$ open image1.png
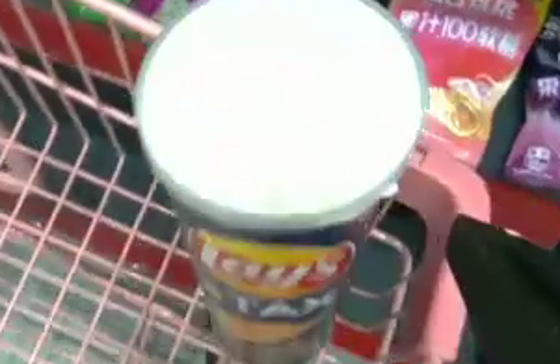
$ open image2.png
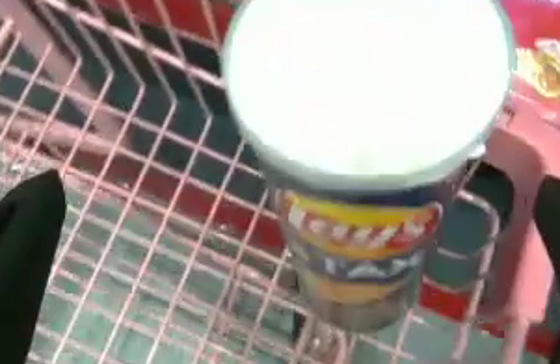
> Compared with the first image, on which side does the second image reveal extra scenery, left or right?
left
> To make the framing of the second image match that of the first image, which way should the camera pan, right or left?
right
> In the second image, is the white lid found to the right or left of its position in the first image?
right
